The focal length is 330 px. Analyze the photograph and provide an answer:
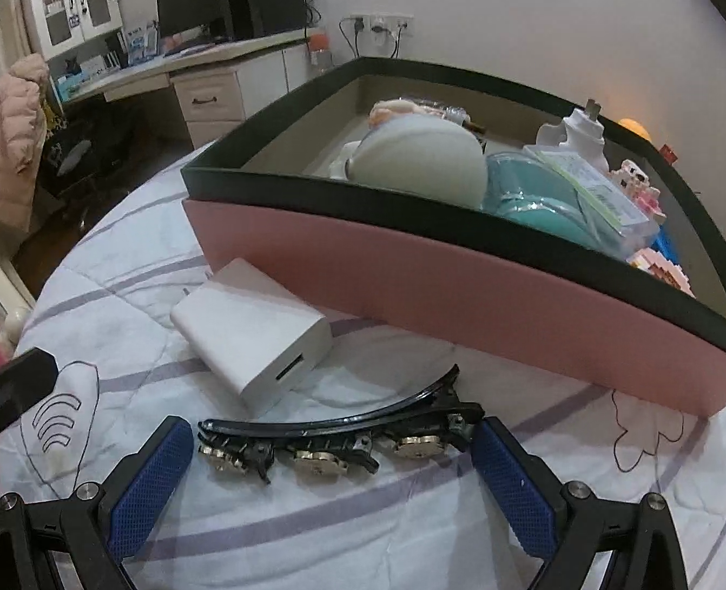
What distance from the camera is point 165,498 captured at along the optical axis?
0.232 feet

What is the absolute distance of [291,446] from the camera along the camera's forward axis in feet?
0.305

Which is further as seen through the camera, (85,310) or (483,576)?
(85,310)

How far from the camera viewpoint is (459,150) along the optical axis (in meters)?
0.092

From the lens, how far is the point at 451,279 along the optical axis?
10.4 centimetres

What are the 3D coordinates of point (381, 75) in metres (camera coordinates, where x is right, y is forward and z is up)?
(0.021, 0.252, 0.196)

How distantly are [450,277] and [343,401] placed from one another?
2.13 inches

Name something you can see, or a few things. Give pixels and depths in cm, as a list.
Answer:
- grey ball [417,156]: 9.2 cm
- pink box [444,275]: 10.4 cm
- white charger [252,332]: 10.3 cm
- black hair clip [336,437]: 9.4 cm

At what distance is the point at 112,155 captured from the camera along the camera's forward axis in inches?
48.72

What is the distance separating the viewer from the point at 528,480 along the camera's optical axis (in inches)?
2.68

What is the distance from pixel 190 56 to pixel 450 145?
1.163 metres

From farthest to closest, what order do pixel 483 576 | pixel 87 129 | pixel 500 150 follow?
pixel 87 129 → pixel 500 150 → pixel 483 576

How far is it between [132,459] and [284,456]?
4.8 cm

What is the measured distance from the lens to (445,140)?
0.091 meters

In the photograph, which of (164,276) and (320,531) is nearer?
(320,531)

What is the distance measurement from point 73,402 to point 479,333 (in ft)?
0.557

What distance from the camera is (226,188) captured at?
106 millimetres

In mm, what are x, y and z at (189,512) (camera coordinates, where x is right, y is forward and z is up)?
(-54, 78, -68)
